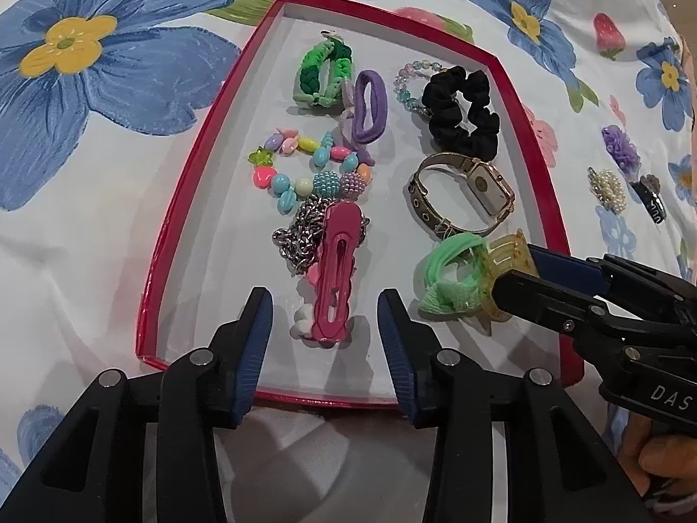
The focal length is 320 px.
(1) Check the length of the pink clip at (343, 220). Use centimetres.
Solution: It's about 5.9 centimetres long.
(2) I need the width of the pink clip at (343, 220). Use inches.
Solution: My estimate is 0.5 inches.
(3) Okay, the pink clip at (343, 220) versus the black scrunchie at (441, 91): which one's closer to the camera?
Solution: The pink clip, it seems.
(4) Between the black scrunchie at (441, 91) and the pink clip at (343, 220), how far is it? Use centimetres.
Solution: About 12.9 centimetres apart.
